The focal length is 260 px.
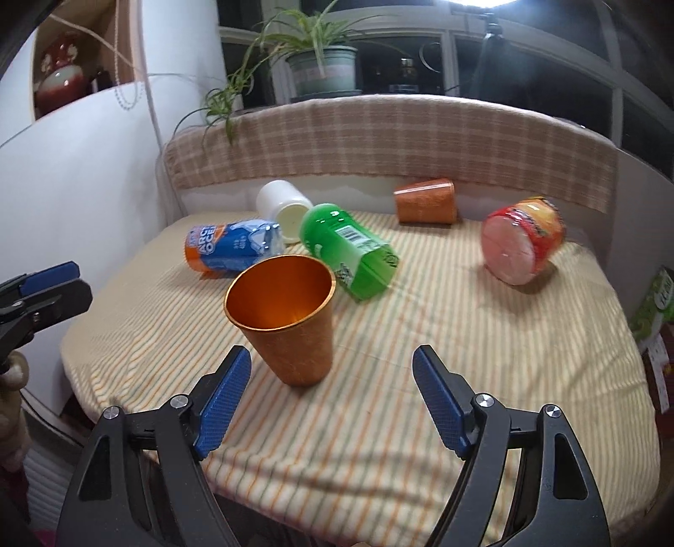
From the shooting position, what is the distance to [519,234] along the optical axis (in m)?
0.204

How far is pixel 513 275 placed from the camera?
0.754ft

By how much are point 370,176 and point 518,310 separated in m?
0.296

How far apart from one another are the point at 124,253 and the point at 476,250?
67.1 centimetres

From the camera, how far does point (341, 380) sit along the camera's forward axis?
0.192 metres

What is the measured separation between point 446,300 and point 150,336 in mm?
334

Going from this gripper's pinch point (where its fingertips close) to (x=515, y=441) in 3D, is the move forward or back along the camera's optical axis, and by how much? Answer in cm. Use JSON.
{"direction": "back", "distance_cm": 7.4}

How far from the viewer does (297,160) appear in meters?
0.409

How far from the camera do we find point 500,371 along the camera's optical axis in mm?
170

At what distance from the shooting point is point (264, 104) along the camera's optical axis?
93.4 cm

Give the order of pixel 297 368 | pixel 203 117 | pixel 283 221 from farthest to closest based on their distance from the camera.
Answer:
pixel 203 117
pixel 283 221
pixel 297 368

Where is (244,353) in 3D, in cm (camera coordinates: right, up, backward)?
(-3.9, -3.2, -10.5)

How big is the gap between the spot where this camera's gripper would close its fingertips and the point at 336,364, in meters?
0.082

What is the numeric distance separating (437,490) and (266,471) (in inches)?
4.49

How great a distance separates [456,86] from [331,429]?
1.152 meters

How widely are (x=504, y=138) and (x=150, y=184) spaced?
71.4 centimetres

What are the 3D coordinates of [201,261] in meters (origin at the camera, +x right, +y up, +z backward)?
(-0.166, 0.023, -0.298)

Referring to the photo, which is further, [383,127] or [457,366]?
[383,127]

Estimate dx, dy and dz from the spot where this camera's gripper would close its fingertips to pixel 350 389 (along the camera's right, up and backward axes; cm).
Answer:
(1.2, -4.7, -5.5)

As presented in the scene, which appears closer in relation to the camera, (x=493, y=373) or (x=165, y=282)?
(x=493, y=373)

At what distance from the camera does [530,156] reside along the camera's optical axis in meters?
0.267

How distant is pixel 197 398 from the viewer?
0.073 m

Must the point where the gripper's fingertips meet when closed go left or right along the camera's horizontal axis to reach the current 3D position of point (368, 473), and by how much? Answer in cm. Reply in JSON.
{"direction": "right", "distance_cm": 2.2}

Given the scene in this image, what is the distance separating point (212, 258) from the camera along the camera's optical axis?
0.292 meters

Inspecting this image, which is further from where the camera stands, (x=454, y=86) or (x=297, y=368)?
(x=454, y=86)

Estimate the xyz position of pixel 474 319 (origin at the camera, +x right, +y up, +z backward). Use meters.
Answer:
(0.134, -0.038, -0.218)

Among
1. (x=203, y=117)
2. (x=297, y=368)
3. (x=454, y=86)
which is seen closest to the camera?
(x=297, y=368)
